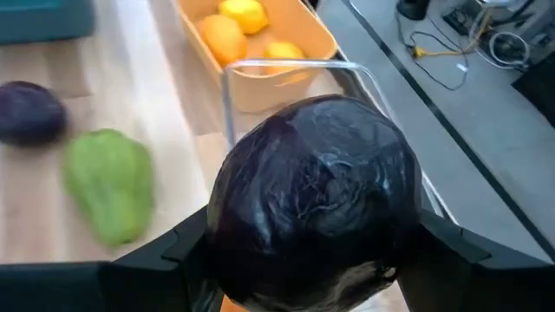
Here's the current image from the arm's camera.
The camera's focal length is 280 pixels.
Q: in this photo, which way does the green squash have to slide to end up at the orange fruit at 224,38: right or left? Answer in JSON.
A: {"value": "right"}
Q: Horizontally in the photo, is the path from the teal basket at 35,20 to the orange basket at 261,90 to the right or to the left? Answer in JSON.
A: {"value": "right"}
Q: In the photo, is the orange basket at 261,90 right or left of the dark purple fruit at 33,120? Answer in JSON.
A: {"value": "right"}
